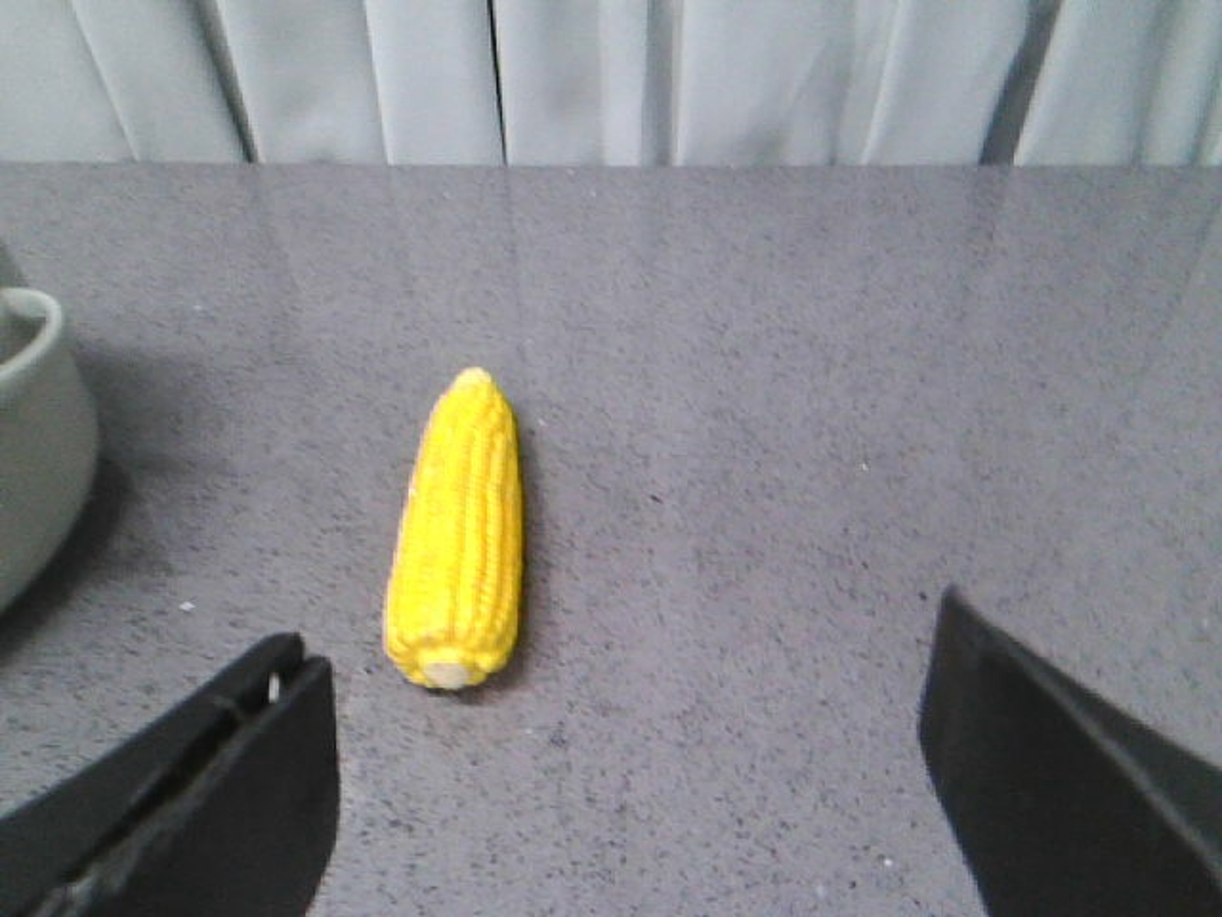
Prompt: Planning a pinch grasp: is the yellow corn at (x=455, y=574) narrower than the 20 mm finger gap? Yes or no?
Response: No

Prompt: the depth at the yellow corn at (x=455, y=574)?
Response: 357 mm

